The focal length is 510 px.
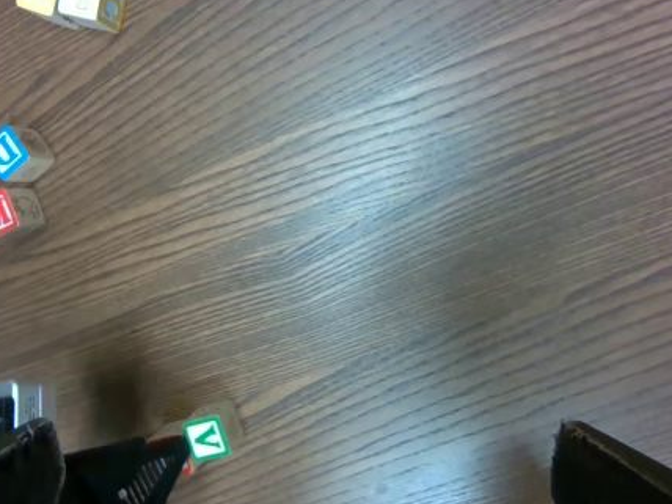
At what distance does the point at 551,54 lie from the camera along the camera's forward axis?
0.32 metres

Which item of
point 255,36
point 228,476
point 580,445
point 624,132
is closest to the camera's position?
point 580,445

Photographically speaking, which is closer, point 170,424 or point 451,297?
point 451,297

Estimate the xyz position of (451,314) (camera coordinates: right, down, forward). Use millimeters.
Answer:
(76, 42, 344)

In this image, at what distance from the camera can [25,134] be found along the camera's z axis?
0.36 metres

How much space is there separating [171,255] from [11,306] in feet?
0.49

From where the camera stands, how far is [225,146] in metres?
0.36

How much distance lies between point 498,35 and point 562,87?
51 millimetres

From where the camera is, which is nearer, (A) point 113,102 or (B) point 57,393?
(A) point 113,102

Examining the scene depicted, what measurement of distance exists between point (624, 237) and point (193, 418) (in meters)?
0.31

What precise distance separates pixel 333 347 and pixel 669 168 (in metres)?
0.24

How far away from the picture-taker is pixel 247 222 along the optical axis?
1.179 feet

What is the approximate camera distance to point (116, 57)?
36.3cm

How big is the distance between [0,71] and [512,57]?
0.37m

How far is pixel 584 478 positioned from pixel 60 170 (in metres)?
0.40

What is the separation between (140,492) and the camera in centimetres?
29.8

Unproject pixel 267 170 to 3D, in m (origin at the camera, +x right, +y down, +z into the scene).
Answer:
(-0.048, -0.057, 0.354)

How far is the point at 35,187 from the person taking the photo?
1.254 ft

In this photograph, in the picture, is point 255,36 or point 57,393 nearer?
point 255,36

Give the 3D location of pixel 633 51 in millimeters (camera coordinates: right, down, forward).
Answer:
(176, -119, 315)

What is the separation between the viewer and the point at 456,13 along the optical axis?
1.074 feet

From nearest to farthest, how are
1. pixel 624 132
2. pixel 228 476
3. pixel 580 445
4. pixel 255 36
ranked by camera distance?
pixel 580 445
pixel 624 132
pixel 255 36
pixel 228 476

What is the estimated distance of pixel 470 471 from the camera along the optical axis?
0.35 m
